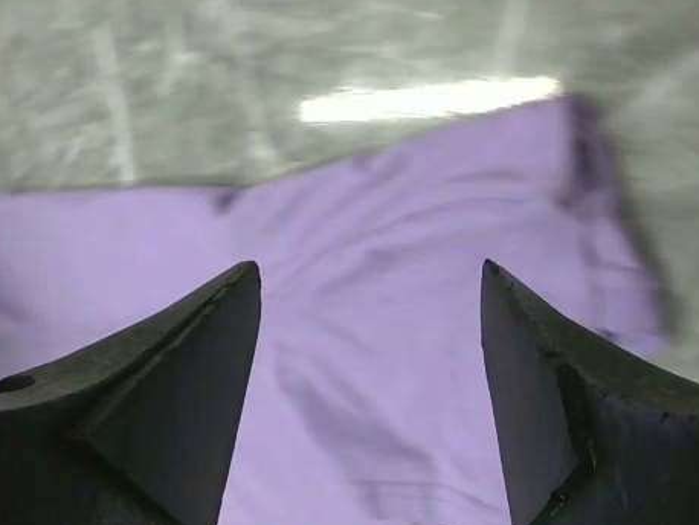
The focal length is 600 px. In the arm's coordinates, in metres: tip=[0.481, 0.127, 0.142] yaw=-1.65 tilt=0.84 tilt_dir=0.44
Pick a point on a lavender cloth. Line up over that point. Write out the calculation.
Lavender cloth: pixel (365, 470)
Spot straight below the gripper: (523, 198)
Offset right in the picture ≈ -0.081 m
Offset up in the picture ≈ -0.158 m
Picture right, in the arm's axes = (cos(yaw), sin(yaw)) = (cos(-1.65), sin(-1.65)) = (-0.079, -0.997)
Picture up, in the arm's axes = (-sin(yaw), cos(yaw)) = (0.997, -0.079)
Move = offset right * picture right + offset up * picture up = -0.081 * (-0.079, -0.997) + (-0.158) * (0.997, -0.079) = (-0.151, 0.093) m
Goal = tip + move = (0.481, 0.127) + (-0.151, 0.093) = (0.330, 0.220) m
Length of the move = sqrt((-0.151)^2 + 0.093^2) = 0.177 m
Already lined up (within 0.02 m)? 0.177 >= 0.02, so no
